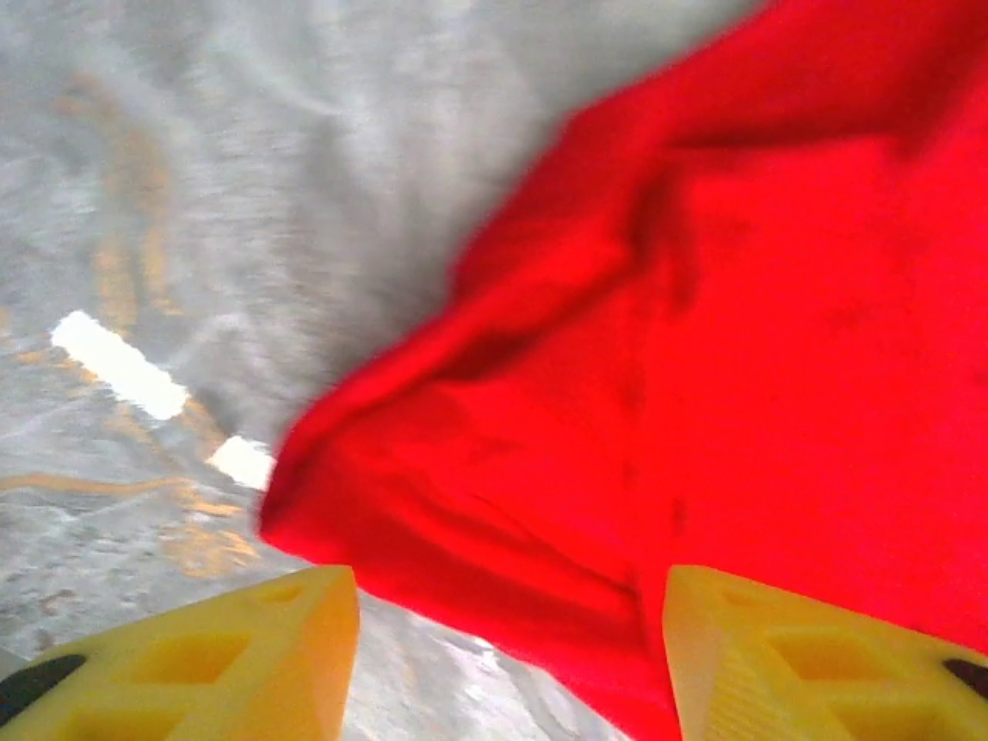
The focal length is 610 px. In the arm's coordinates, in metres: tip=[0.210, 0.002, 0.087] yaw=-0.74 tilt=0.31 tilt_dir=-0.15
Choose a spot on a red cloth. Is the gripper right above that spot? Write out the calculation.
Red cloth: pixel (704, 351)
Going straight down, the gripper lands at: (445, 444)
Gap right in the image ~ 0.073 m
Gap up in the image ~ 0.018 m
Image right, in the arm's axes = (cos(yaw), sin(yaw)) = (cos(-0.74), sin(-0.74)) = (0.738, -0.674)
Image up, in the arm's axes = (-sin(yaw), cos(yaw)) = (0.674, 0.738)
Move = gap right * image right + gap up * image up = 0.073 * (0.738, -0.674) + 0.018 * (0.674, 0.738) = (0.066, -0.036) m
New position = tip + move = (0.210, 0.002) + (0.066, -0.036) = (0.276, -0.034) m
Distance to move = sqrt(0.066**2 + (-0.036)**2) = 0.075 m
Lined up (within 0.02 m)? 0.075 >= 0.02, so no
